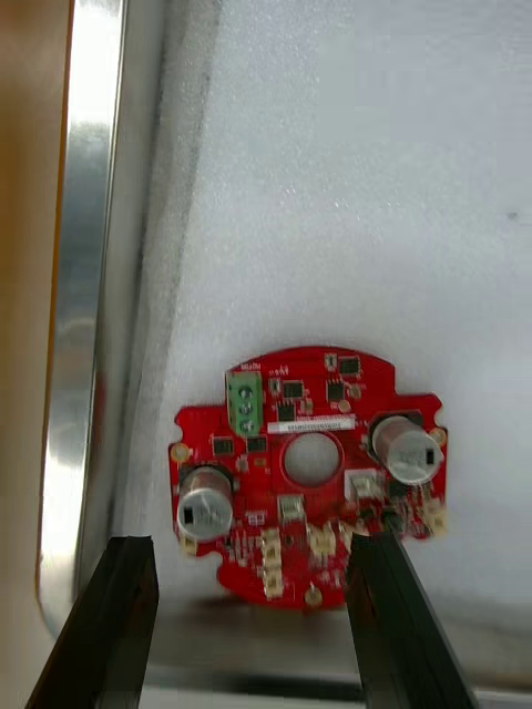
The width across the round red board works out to 9.2 centimetres.
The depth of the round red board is 13.8 centimetres.
